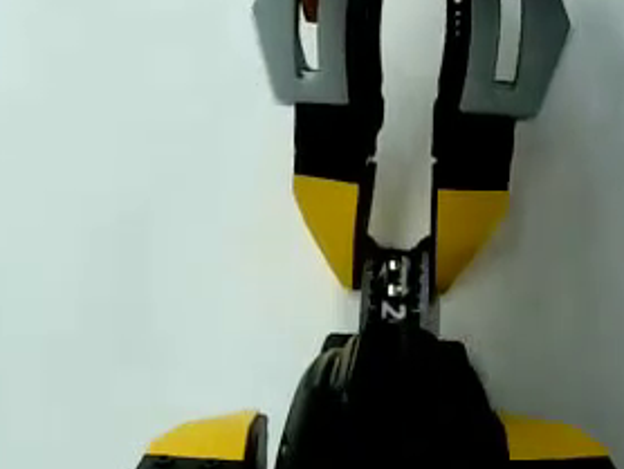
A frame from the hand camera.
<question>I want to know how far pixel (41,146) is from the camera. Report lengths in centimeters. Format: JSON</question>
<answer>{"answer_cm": 22.7}</answer>
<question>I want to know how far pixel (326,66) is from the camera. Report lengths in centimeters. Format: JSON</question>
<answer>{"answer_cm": 12.2}</answer>
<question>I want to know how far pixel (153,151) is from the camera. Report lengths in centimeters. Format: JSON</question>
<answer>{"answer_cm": 21.3}</answer>
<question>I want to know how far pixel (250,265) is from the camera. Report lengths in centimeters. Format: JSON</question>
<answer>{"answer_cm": 18.6}</answer>
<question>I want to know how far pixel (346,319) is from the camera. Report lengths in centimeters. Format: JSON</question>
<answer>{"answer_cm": 17.4}</answer>
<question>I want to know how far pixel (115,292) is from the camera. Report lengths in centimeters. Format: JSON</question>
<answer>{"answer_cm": 19.0}</answer>
